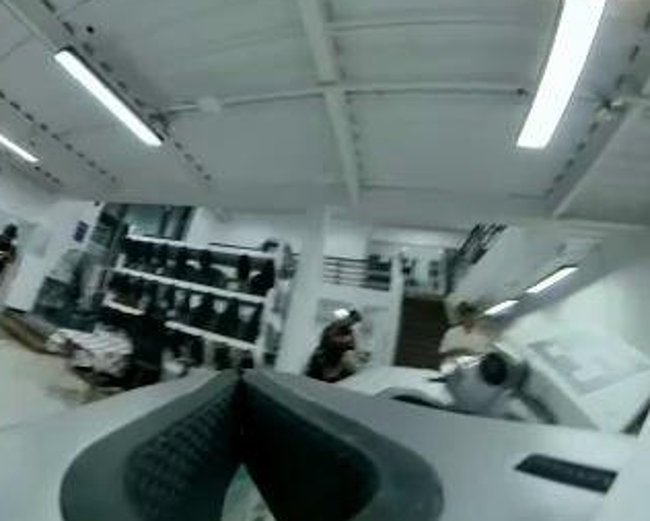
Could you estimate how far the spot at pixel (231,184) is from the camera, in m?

about 3.973 m

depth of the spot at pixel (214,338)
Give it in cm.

about 276.0 cm

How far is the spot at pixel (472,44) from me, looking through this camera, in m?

about 1.694 m

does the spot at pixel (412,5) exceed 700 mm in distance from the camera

yes

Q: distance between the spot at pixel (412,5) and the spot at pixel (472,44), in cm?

about 47.4 cm

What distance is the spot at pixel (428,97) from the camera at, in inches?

about 86.6 in

